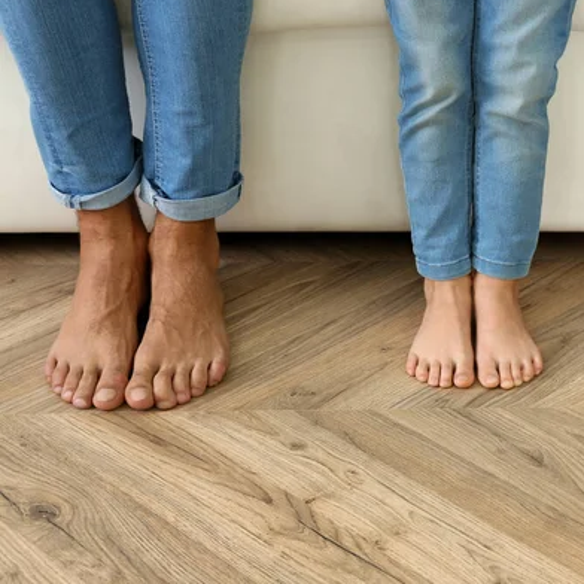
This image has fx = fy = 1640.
So how far away from us is the rolled-up jeans cuff @ (191, 206) in this picture? [m] Round it. Just the number. 1.9
I'd like the distance from the camera to the spot at (461, 414). [m] Round it. Just the number. 1.8
For this image, determine the depth of the spot at (408, 30). [m] Round it. Just the number. 1.8
Compute the depth of the spot at (505, 373) in camera coordinates. [m] Round it. Just the number. 1.9
camera to the spot at (347, 462) distance pls
[m] Round it. Just the number. 1.8
Estimate how far the rolled-up jeans cuff @ (191, 206) lies from the spot at (505, 373) in the physical scene. [m] Round it. Just the number. 0.4
